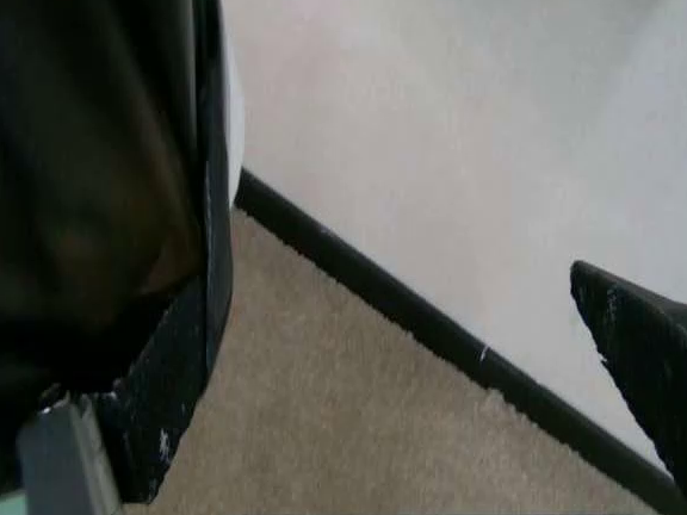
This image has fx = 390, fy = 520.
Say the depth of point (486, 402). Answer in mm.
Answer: approximately 498 mm
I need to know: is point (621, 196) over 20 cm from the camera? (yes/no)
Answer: yes
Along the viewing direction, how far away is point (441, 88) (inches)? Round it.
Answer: approximately 13 in
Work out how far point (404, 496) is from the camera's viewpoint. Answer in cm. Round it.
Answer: approximately 42 cm
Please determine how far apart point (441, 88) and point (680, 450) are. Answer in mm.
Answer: approximately 296 mm
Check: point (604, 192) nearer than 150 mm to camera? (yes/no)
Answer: no
